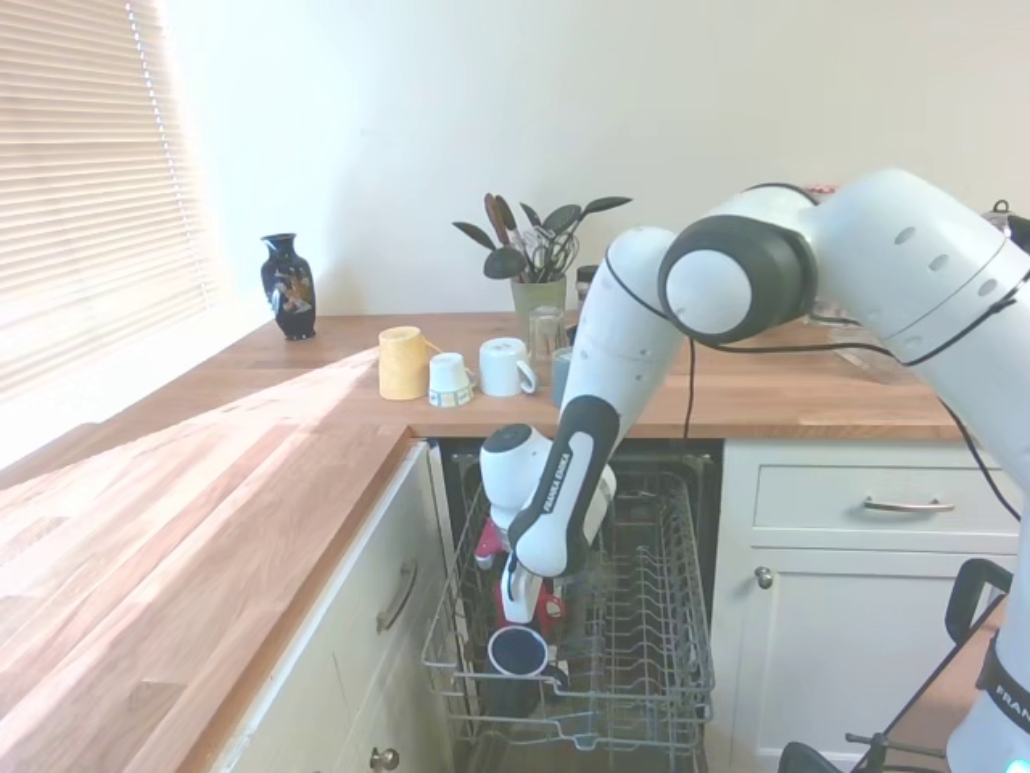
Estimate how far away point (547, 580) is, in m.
1.030
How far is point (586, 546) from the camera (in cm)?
74.0
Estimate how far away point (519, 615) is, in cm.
87.4
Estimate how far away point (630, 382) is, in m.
0.667
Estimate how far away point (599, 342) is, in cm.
66.5
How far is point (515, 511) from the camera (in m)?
0.855
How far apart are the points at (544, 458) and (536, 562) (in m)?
0.134
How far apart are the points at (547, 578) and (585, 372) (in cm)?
47.5
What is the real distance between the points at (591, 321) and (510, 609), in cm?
42.6
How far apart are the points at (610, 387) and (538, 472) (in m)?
0.213
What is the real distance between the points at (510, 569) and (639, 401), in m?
0.319
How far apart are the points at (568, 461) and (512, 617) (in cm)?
30.4
